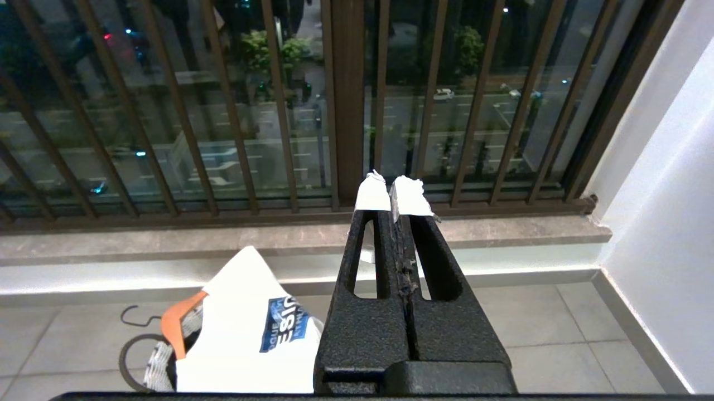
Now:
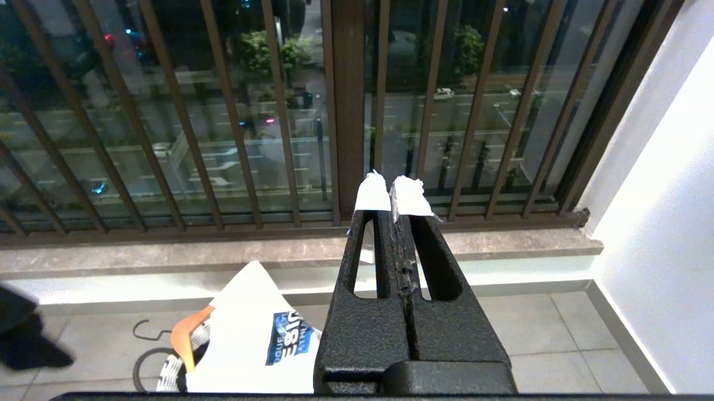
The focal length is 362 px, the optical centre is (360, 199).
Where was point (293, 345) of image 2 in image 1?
[289, 331]
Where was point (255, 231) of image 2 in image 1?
[251, 217]
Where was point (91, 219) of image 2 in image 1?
[82, 205]
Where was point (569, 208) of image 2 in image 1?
[575, 195]
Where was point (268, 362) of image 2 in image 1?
[262, 349]
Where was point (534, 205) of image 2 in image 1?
[539, 192]
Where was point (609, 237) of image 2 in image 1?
[617, 225]
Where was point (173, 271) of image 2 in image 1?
[165, 258]
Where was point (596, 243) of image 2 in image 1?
[603, 230]
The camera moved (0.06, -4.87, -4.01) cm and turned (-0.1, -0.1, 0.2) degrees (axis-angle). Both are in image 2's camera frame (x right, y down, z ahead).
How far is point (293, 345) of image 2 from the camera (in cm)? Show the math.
Same point in image 1: (289, 331)
Lens distortion: small
With the camera's turn undone = (289, 331) rotated by (0.1, 0.1, -0.2) degrees = (290, 330)
Disparity in y = 330 - 345 = -15 px
Pixels from centre = 330 - 199 = 131 px
Depth = (focal length * move down - pixels from centre * move ahead) / disparity = (362 * (-4.87) - 131 * (-4.01)) / (-15) = (-1762.94 - (-525.31)) / (-15) = -1237.63 / (-15) = 82.5 cm
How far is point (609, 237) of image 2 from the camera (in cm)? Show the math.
Same point in image 1: (617, 225)
Lens distortion: small
With the camera's turn undone = (617, 225) rotated by (0.1, 0.1, -0.2) degrees = (618, 223)
Disparity in y = 223 - 237 = -14 px
Pixels from centre = 223 - 199 = 24 px
Depth = (focal length * move down - pixels from centre * move ahead) / disparity = (362 * (-4.87) - 24 * (-4.01)) / (-14) = (-1762.94 - (-96.24)) / (-14) = -1666.7 / (-14) = 119.0 cm
